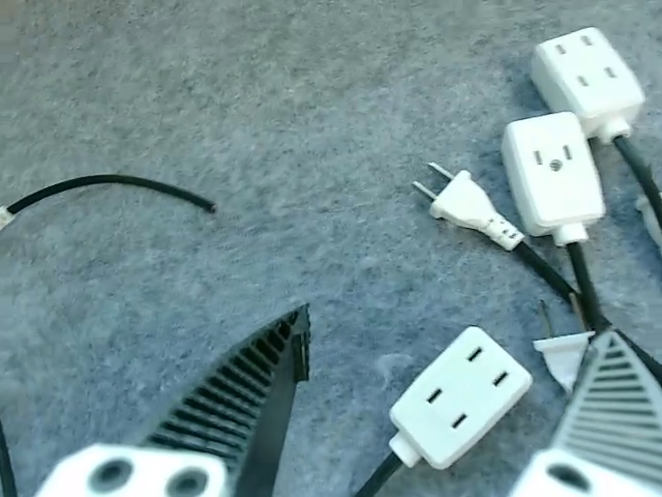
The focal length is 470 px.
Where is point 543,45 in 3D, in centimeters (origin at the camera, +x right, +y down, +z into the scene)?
(10.3, -9.9, 22.6)

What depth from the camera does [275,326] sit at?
0.119 meters

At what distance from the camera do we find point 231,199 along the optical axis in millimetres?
247

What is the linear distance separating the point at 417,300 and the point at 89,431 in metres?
0.160

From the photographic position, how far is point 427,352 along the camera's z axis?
19.7cm

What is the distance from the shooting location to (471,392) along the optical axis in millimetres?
171

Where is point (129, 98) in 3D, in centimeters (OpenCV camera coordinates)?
(-12.6, -9.5, 29.5)

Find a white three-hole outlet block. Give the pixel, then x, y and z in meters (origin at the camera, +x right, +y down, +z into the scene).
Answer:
(554, 172), at (0.095, -0.033, 0.199)

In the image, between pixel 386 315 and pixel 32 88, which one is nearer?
pixel 386 315

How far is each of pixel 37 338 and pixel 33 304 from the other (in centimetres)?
2.0

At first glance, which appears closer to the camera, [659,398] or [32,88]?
[659,398]

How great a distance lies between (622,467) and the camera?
0.081 metres

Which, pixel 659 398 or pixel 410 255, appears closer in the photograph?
pixel 659 398

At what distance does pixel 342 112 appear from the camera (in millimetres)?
254

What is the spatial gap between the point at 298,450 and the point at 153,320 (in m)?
0.095

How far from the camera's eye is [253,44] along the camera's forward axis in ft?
0.951

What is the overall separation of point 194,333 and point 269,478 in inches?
5.35

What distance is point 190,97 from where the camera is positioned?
283mm
